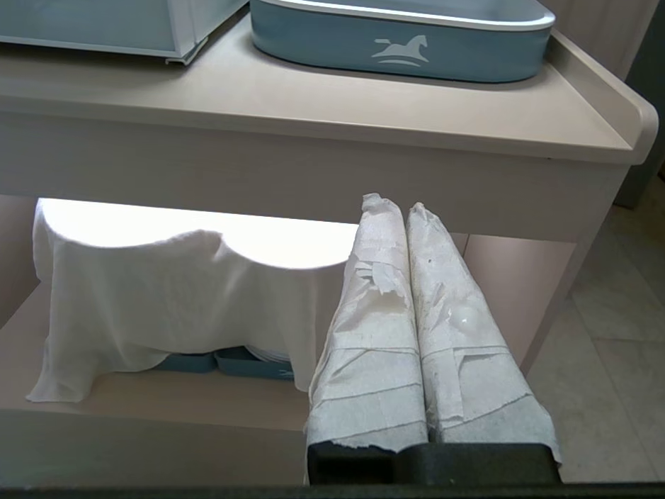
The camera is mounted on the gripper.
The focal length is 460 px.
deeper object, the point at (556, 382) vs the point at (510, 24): the point at (556, 382)
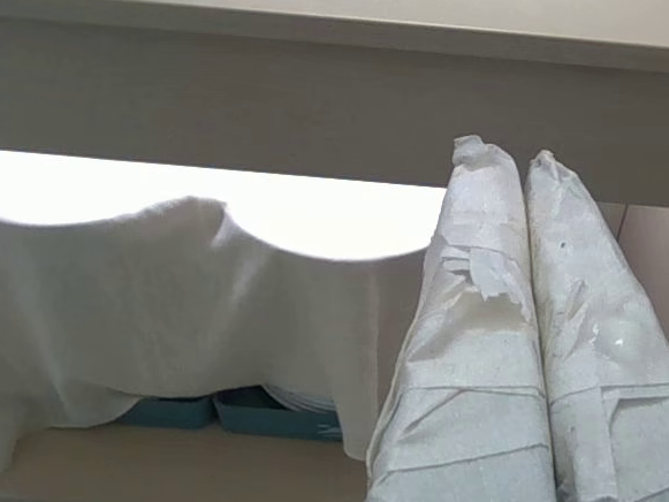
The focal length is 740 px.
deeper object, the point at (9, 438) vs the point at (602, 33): the point at (9, 438)
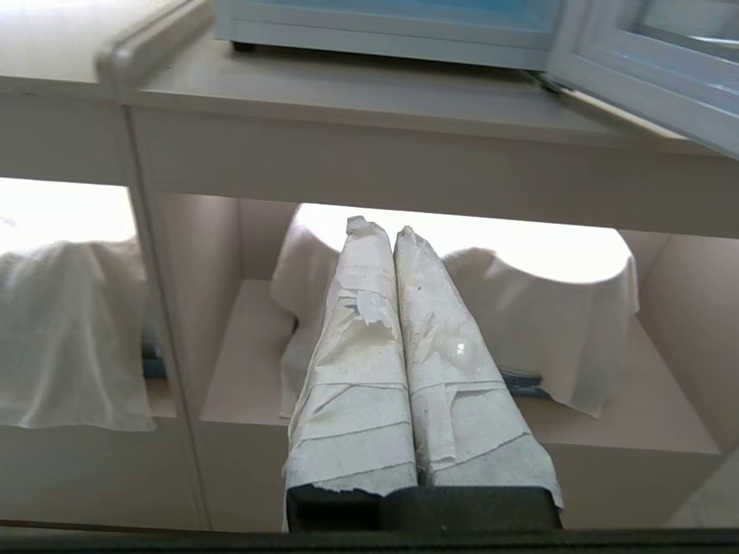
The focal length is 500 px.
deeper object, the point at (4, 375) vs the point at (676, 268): the point at (676, 268)
